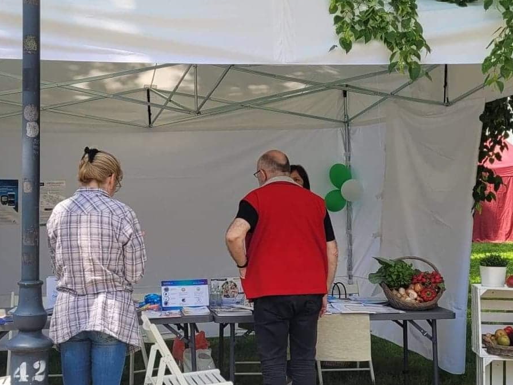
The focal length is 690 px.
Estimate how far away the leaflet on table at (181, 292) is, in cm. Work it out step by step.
Opposite edges: (160, 294), (209, 292)
Actual span ~ 29.0 cm
Span in the image = sqrt((209 - 160)**2 + (294 - 292)**2) = 49 px
Depth = focal length * actual span / span in the image = 690 * 29.0 / 49 = 408.4 cm
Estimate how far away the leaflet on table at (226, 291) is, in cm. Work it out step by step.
Opposite edges: (209, 292), (243, 292)
Actual span ~ 22.2 cm
Span in the image = 243 - 209 = 34 px
Depth = focal length * actual span / span in the image = 690 * 22.2 / 34 = 450.5 cm
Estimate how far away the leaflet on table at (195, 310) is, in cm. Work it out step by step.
Opposite edges: (181, 311), (210, 310)
Actual span ~ 16.5 cm
Span in the image = sqrt((210 - 181)**2 + (311 - 310)**2) = 29 px
Depth = focal length * actual span / span in the image = 690 * 16.5 / 29 = 392.6 cm
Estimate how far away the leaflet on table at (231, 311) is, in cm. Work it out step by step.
Opposite edges: (210, 310), (252, 310)
Actual span ~ 24.2 cm
Span in the image = 252 - 210 = 42 px
Depth = focal length * actual span / span in the image = 690 * 24.2 / 42 = 397.6 cm
